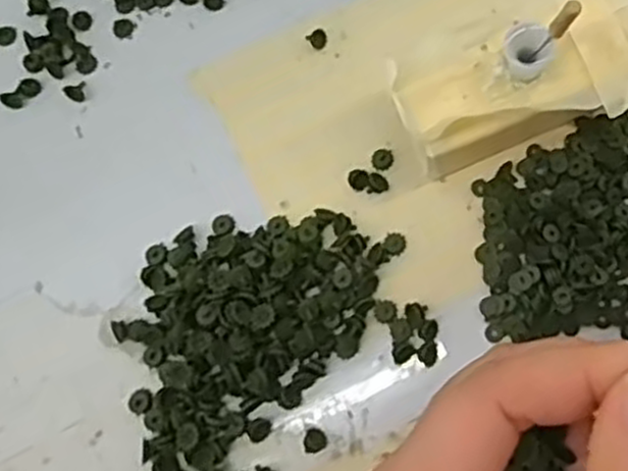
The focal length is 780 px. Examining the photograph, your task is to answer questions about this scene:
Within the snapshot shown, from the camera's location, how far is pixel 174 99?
0.28 metres

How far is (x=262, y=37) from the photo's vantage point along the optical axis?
276 mm

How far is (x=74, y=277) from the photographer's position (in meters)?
0.28

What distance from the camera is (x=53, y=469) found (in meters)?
0.27

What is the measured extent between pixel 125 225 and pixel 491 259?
0.12m

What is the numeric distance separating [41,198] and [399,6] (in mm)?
137

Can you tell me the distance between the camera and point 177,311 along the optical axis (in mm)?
261

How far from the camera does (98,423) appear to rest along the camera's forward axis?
0.882 feet

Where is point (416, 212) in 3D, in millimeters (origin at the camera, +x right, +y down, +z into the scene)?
(34, -8, 257)

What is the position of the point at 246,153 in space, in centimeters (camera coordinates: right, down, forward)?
(-2.2, -2.9, 27.1)

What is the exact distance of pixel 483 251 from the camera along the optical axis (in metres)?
0.25

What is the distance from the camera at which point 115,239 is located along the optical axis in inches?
10.88

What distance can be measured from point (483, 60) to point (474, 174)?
0.141 ft

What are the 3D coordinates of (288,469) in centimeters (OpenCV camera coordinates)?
(-0.5, 6.8, 25.5)

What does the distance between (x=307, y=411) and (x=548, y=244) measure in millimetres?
90

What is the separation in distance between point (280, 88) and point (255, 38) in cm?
2.1

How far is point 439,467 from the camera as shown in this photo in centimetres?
17.9
